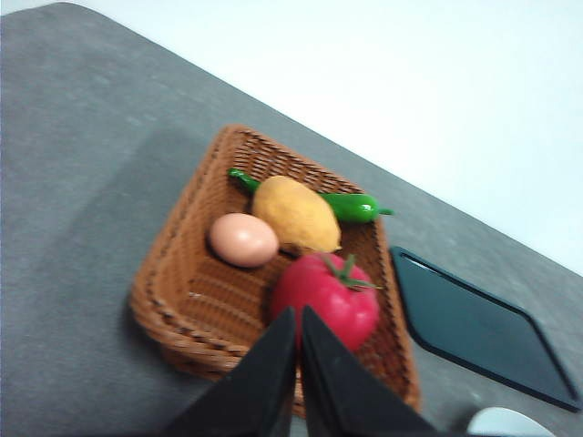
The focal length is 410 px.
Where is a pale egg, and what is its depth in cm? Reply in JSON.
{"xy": [244, 240], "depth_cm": 33.1}
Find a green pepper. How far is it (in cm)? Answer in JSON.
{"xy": [351, 207], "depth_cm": 43.2}
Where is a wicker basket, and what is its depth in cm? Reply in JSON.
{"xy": [174, 314], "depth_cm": 21.8}
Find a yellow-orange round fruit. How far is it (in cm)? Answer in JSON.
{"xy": [296, 214], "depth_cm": 36.8}
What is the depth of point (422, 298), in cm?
49.5
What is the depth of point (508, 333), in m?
0.55
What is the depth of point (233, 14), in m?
0.65
